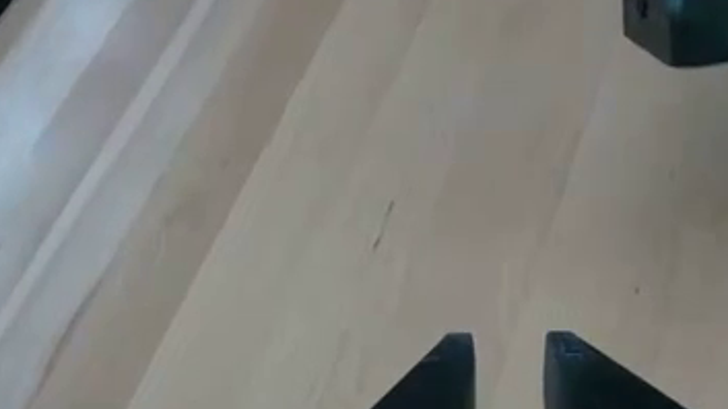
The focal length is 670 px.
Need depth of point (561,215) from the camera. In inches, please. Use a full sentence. Measured from the camera, point (561,215) is 9.9 inches away.
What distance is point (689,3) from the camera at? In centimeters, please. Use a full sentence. Relative to the camera, point (689,3) sits at a depth of 15.4 centimeters.
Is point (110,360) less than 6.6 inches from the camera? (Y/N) N
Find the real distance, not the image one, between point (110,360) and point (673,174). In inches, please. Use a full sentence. From point (110,360) to point (673,174) it is 9.5 inches.
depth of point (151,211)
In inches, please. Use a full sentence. In this image, the depth of point (151,211) is roughly 12.8 inches.
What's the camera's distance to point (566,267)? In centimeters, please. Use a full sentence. The camera is separated from point (566,267) by 24.0 centimeters.
